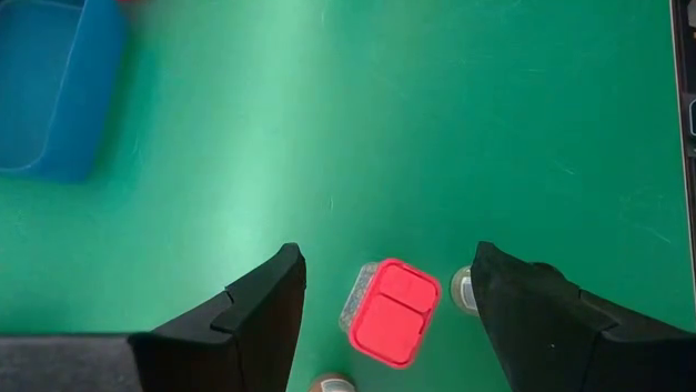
Operator: Tell me whether the spot at (589, 163) is closer to the camera than the red-lidded pack at (391, 313).
[A] No
[B] Yes
Robot: [A]
Operator: How far away from the viewer does the spot at (652, 205) sit?
[A] 30.7 inches
[B] 14.9 inches
[C] 7.3 inches
[D] 3.5 inches
Robot: [B]
Operator: Who's farther from the camera here, the spot at (563, 153) or the spot at (46, 113)?
[A] the spot at (46, 113)
[B] the spot at (563, 153)
Robot: [B]
Operator: Tell me the distance from the viewpoint to the spot at (193, 22).
[A] 14.2 inches
[B] 6.5 inches
Robot: [A]
Operator: How far is the spot at (308, 152) from where the picture was taken?
[A] 13.7 inches
[B] 21.9 inches
Robot: [A]
